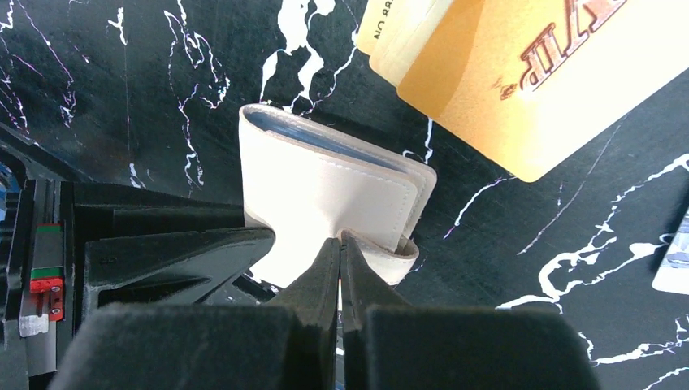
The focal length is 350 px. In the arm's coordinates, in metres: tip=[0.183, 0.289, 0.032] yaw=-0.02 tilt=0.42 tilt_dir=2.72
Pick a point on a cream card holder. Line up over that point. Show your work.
Cream card holder: pixel (328, 184)
Spot straight below the gripper: (347, 231)
Offset right in the image ≈ -0.008 m
Offset up in the image ≈ 0.024 m
Image right, in the arm's axes = (cos(yaw), sin(yaw)) = (cos(-0.02), sin(-0.02)) = (1.000, -0.020)
Image up, in the arm's axes = (-sin(yaw), cos(yaw)) = (0.020, 1.000)
Move = offset right × image right + offset up × image up = -0.008 × (1.000, -0.020) + 0.024 × (0.020, 1.000) = (-0.008, 0.024) m
Target = tip + move = (0.183, 0.289) + (-0.008, 0.024) = (0.175, 0.313) m
Distance to move = √((-0.008)² + 0.024²) = 0.025 m
Already lined up (within 0.02 m)? 0.025 ≥ 0.02, so no
